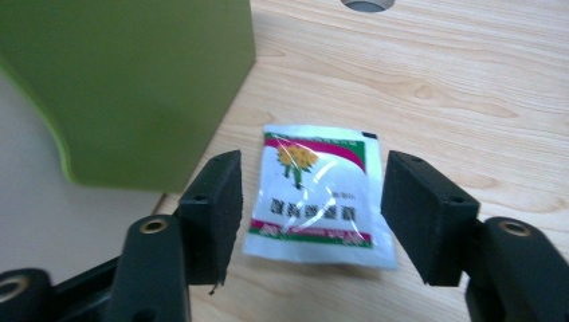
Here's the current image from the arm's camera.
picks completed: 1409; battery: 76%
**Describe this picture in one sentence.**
A small, mostly white packet with a yellow flower printed on it lies on a pale wood-grain surface between two black gripper fingers, with a green panel to the left.

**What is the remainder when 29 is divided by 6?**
5

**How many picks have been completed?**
1409 picks

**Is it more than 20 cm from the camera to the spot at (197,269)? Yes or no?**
no

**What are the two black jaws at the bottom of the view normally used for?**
They are used to grasp and hold objects.

